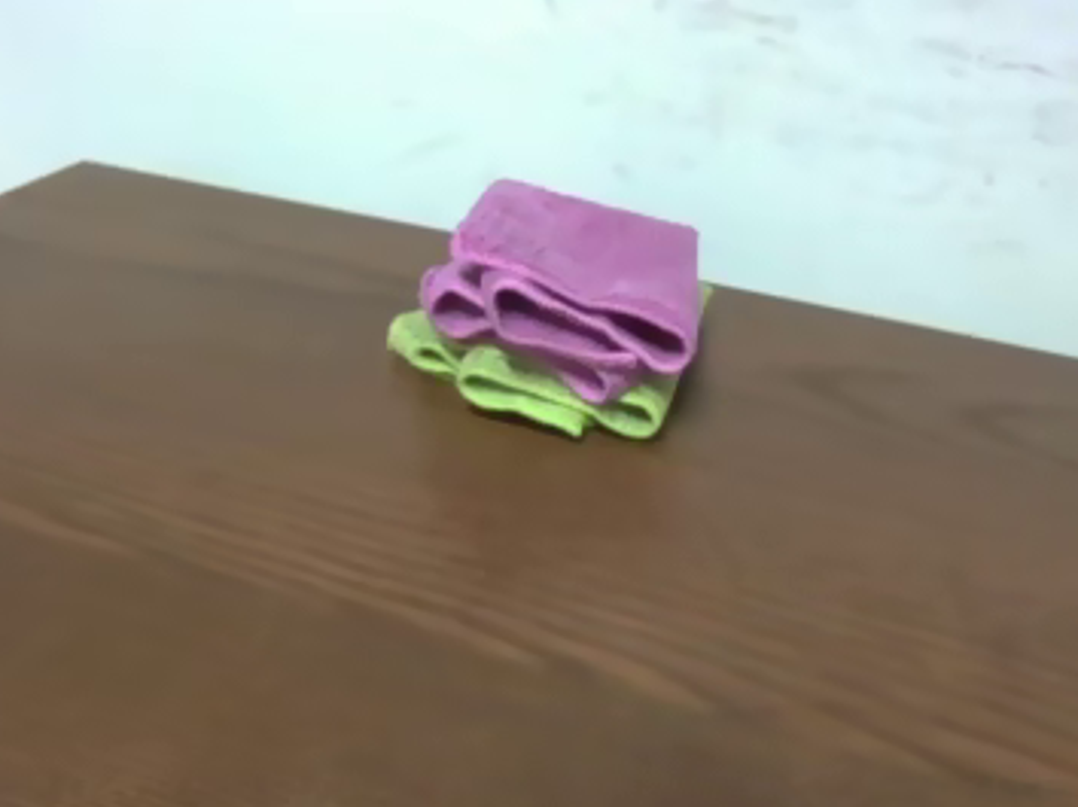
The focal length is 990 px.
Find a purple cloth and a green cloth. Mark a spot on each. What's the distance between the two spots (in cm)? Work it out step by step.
Purple cloth: pixel (564, 284), depth ≈ 43.1 cm
Green cloth: pixel (497, 379), depth ≈ 44.7 cm
Gap across the image ≈ 4.9 cm
Depth gap = 44.7 - 43.1 = 1.6 cm
Straight-line distance = sqrt(gap across the image^2 + depth gap^2) = sqrt(4.9^2 + 1.6^2) = 5.2 cm
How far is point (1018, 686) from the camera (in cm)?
35.2
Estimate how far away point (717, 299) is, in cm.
59.6
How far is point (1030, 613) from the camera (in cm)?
38.6
